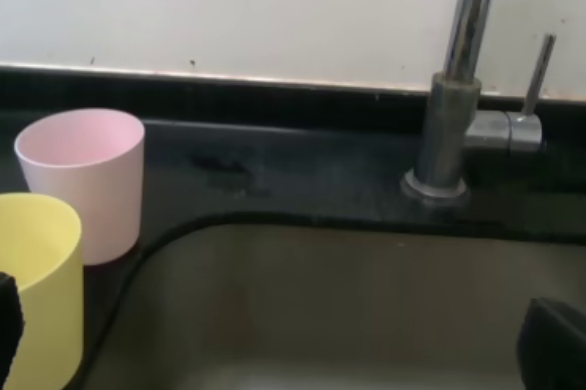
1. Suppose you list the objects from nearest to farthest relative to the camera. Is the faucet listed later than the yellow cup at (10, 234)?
Yes
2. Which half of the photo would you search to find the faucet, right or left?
Right
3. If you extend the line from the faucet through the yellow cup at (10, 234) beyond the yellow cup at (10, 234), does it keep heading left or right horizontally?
Left
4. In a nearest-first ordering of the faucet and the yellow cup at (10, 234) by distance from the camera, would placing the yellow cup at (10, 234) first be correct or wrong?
Correct
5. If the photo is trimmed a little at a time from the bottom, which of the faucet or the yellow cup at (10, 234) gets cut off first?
The yellow cup
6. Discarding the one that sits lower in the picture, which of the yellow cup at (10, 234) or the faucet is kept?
The faucet
